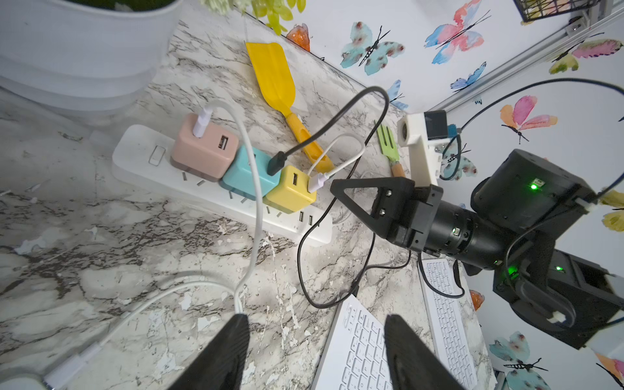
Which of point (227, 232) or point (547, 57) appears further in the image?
point (547, 57)

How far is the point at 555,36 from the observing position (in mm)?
537

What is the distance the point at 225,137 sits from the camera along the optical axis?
17.5 centimetres

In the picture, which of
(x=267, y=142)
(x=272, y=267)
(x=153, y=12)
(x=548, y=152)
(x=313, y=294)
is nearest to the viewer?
(x=153, y=12)

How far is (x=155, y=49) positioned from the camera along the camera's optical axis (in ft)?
0.467

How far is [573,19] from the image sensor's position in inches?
20.24

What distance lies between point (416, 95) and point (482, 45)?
17.2 centimetres

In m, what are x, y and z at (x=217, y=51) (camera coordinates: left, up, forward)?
(0.126, 0.179, 0.284)

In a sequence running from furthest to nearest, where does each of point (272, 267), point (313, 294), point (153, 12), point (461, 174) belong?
point (461, 174)
point (313, 294)
point (272, 267)
point (153, 12)

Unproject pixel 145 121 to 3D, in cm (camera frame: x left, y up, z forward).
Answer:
(16.0, 6.8, 20.6)

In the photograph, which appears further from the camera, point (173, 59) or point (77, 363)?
point (173, 59)

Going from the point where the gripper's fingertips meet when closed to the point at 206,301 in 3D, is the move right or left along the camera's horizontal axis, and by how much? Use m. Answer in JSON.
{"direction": "left", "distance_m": 0.097}

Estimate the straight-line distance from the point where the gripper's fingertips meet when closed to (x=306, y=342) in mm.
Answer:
184

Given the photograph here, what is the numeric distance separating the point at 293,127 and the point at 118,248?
232 mm

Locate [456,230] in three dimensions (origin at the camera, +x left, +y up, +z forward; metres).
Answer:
(-0.141, -0.030, 0.219)

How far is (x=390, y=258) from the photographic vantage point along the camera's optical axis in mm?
403

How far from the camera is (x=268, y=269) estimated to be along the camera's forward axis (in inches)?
9.59

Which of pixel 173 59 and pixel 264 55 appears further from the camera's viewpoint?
pixel 264 55

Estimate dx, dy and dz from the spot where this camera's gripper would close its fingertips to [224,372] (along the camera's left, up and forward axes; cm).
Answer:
(3.0, -0.3, -2.4)

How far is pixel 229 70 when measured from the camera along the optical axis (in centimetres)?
28.7

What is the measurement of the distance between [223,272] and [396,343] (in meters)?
0.178

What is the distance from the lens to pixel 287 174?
20.4cm

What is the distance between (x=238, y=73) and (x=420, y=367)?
0.336m

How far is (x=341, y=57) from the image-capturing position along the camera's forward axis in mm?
485

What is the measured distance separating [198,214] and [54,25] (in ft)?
0.471

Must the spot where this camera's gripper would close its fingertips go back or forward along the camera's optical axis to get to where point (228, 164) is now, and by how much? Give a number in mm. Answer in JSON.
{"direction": "forward", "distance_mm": 82}

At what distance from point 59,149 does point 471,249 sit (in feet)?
1.187
